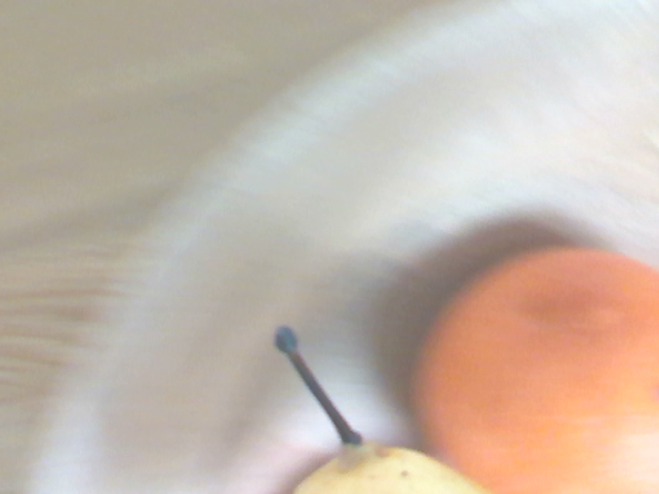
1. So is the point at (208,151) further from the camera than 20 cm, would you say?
Yes
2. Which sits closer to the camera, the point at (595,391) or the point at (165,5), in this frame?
The point at (595,391)
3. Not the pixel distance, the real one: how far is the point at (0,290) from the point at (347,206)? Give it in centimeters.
14.0 cm
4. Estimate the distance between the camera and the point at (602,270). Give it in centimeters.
23.3 cm
